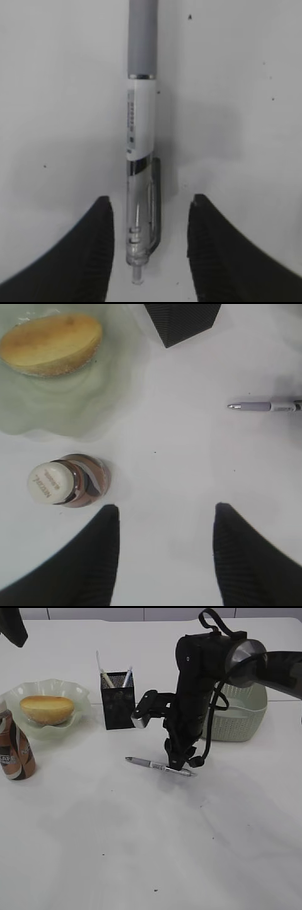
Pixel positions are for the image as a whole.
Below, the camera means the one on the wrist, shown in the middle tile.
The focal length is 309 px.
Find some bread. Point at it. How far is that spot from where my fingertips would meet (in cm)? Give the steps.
Where the fingertips would meet: at (166, 525), depth ~ 12.0 cm
Bread: at (51, 343), depth ~ 34.6 cm
Forward = object depth - fingertip depth = 34.6 - 12.0 = 22.6 cm
Right of the fingertips ~ -12.4 cm
Down from the fingertips ~ -14.4 cm
Straight-line distance = sqrt(forward**2 + right**2 + down**2) = sqrt(22.6**2 + (-12.4)**2 + (-14.4)**2) = 29.5 cm
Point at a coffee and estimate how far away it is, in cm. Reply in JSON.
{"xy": [67, 482], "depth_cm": 24.5}
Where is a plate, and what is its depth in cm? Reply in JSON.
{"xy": [55, 398], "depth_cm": 40.1}
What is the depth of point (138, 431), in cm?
40.5
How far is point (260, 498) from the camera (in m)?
0.404
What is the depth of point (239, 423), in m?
0.411
